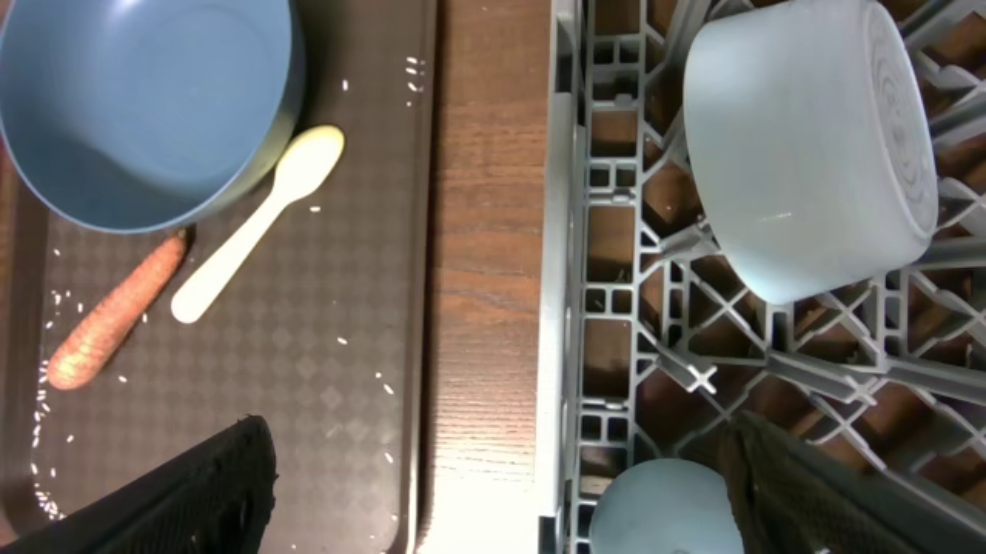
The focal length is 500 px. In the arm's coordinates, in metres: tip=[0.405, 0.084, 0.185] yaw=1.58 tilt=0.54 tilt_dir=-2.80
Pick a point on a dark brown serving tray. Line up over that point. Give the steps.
Dark brown serving tray: at (299, 354)
Spot straight below the gripper: (536, 387)
Gap right in the image ≈ -0.157 m
Gap up in the image ≈ 0.001 m
Image right, in the arm's axes = (cos(yaw), sin(yaw)) = (cos(1.58), sin(1.58)) = (-0.009, 1.000)
Image up, in the arm's axes = (-sin(yaw), cos(yaw)) = (-1.000, -0.009)
Move = gap right × image right + gap up × image up = -0.157 × (-0.009, 1.000) + 0.001 × (-1.000, -0.009) = (0.000, -0.157) m
New position = tip + move = (0.405, 0.084) + (0.000, -0.157) = (0.405, -0.073) m
Distance to move = √(0.000² + (-0.157)²) = 0.157 m
Lined up already (within 0.02 m)? 0.157 ≥ 0.02, so no
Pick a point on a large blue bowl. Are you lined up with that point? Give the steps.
Large blue bowl: at (151, 85)
Spot straight below the gripper: (536, 387)
Gap right in the image ≈ -0.268 m
Gap up in the image ≈ 0.180 m
Image right, in the arm's axes = (cos(yaw), sin(yaw)) = (cos(1.58), sin(1.58)) = (-0.009, 1.000)
Image up, in the arm's axes = (-sin(yaw), cos(yaw)) = (-1.000, -0.009)
Move = gap right × image right + gap up × image up = -0.268 × (-0.009, 1.000) + 0.180 × (-1.000, -0.009) = (-0.178, -0.270) m
New position = tip + move = (0.405, 0.084) + (-0.178, -0.270) = (0.227, -0.186) m
Distance to move = √((-0.178)² + (-0.270)²) = 0.323 m
Lined up (within 0.02 m)? 0.323 ≥ 0.02, so no
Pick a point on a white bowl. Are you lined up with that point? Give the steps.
White bowl: at (806, 125)
Spot straight below the gripper: (536, 387)
Gap right in the image ≈ 0.086 m
Gap up in the image ≈ 0.085 m
Image right, in the arm's axes = (cos(yaw), sin(yaw)) = (cos(1.58), sin(1.58)) = (-0.009, 1.000)
Image up, in the arm's axes = (-sin(yaw), cos(yaw)) = (-1.000, -0.009)
Move = gap right × image right + gap up × image up = 0.086 × (-0.009, 1.000) + 0.085 × (-1.000, -0.009) = (-0.086, 0.085) m
New position = tip + move = (0.405, 0.084) + (-0.086, 0.085) = (0.319, 0.169) m
Distance to move = √((-0.086)² + 0.085²) = 0.121 m
Lined up (within 0.02 m)? 0.121 ≥ 0.02, so no
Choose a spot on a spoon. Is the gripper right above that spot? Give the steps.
Spoon: at (313, 153)
Spot straight below the gripper: (536, 387)
Gap right in the image ≈ -0.144 m
Gap up in the image ≈ 0.124 m
Image right, in the arm's axes = (cos(yaw), sin(yaw)) = (cos(1.58), sin(1.58)) = (-0.009, 1.000)
Image up, in the arm's axes = (-sin(yaw), cos(yaw)) = (-1.000, -0.009)
Move = gap right × image right + gap up × image up = -0.144 × (-0.009, 1.000) + 0.124 × (-1.000, -0.009) = (-0.123, -0.145) m
New position = tip + move = (0.405, 0.084) + (-0.123, -0.145) = (0.282, -0.061) m
Distance to move = √((-0.123)² + (-0.145)²) = 0.190 m
Lined up (within 0.02 m)? 0.190 ≥ 0.02, so no
